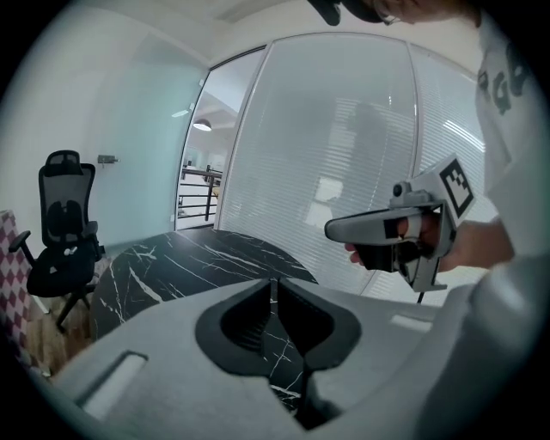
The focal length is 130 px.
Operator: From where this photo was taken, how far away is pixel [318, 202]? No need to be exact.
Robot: 646 millimetres
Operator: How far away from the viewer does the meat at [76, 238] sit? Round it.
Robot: meat not visible
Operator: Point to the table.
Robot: [189, 257]
